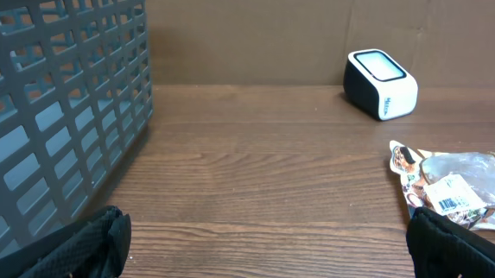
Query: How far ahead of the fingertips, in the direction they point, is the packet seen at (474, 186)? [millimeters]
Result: 164 millimeters.
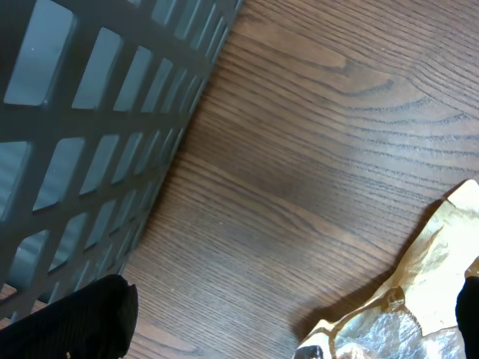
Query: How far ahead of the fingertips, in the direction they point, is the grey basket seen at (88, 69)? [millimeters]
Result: 29 millimeters.
